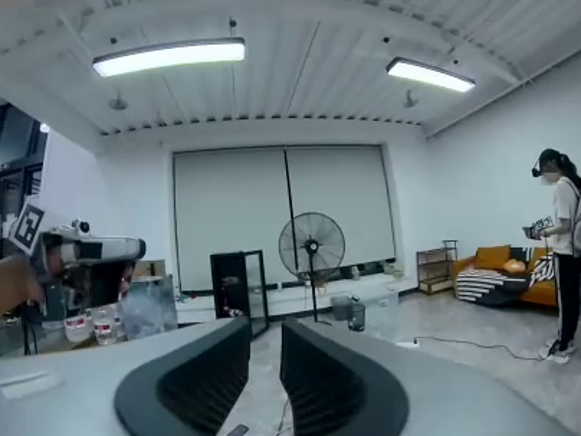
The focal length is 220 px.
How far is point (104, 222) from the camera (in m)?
2.92
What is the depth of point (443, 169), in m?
3.29
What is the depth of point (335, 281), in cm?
333.4
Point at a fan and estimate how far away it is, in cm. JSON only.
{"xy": [309, 238], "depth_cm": 254.0}
